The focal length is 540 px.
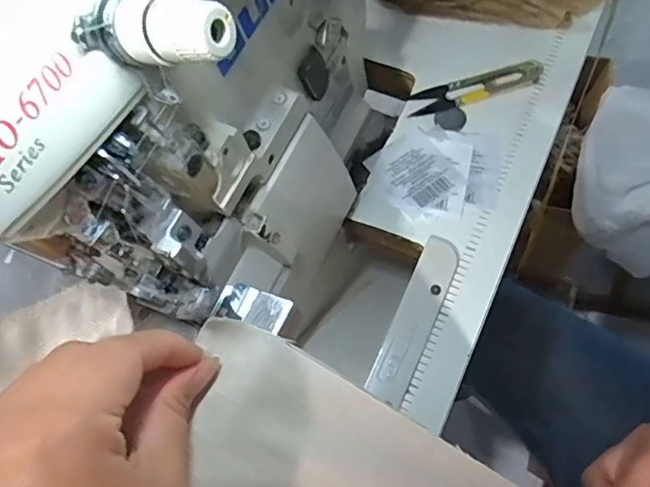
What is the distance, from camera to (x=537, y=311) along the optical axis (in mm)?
522

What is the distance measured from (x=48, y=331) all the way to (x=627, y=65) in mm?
1472

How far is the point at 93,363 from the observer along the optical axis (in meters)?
0.191

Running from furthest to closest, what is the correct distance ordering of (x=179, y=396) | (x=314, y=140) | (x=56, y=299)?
(x=314, y=140) > (x=56, y=299) > (x=179, y=396)

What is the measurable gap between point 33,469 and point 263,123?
182mm

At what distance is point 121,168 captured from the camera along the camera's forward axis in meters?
0.213

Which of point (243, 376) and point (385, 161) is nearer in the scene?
point (243, 376)

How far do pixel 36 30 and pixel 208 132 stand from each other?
84 mm

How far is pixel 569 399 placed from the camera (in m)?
0.477

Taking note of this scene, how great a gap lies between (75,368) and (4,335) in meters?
0.097

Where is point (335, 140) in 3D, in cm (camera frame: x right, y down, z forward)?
(0.9, -7.4, 39.8)

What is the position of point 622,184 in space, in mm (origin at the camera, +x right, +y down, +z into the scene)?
(463, -93, 806)

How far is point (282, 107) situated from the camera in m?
0.289

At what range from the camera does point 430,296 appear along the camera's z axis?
34.1 cm

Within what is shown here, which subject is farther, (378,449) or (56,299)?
(56,299)

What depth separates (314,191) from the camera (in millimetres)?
323

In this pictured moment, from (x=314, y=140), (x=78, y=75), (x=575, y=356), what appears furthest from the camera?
(x=575, y=356)

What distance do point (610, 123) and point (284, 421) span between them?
792mm

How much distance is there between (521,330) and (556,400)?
0.235 ft

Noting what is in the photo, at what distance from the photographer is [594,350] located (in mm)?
506

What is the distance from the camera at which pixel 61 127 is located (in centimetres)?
18.7

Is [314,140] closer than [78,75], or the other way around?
[78,75]

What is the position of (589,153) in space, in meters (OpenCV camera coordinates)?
(0.411, -0.140, 0.810)
